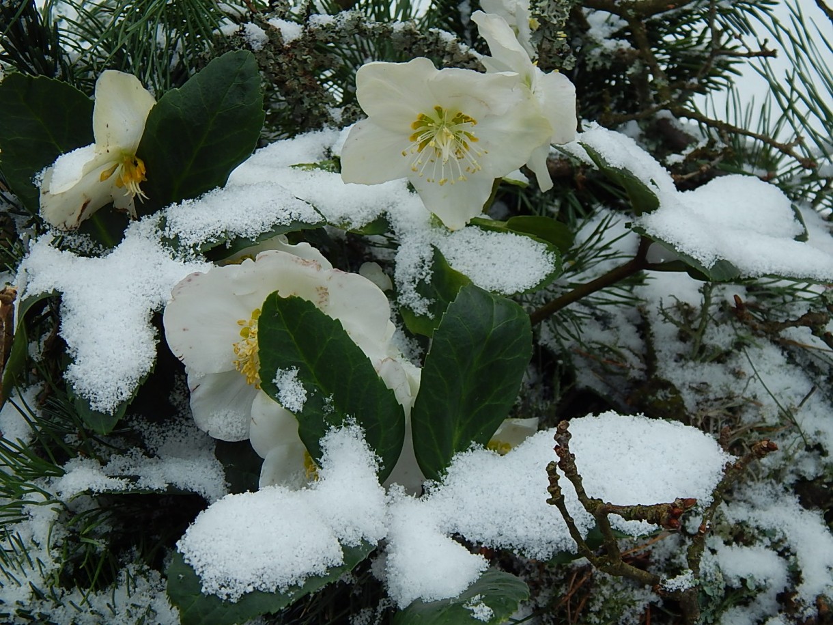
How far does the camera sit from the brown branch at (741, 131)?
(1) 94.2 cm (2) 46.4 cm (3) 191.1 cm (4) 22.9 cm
2
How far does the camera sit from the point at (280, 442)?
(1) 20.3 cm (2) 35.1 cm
2
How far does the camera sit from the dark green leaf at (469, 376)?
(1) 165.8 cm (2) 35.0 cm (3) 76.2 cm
2
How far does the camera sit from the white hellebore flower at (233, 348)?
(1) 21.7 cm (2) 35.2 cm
2
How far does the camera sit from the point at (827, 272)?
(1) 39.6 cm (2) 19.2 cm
1
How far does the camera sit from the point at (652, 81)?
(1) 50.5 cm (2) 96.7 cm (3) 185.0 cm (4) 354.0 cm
1
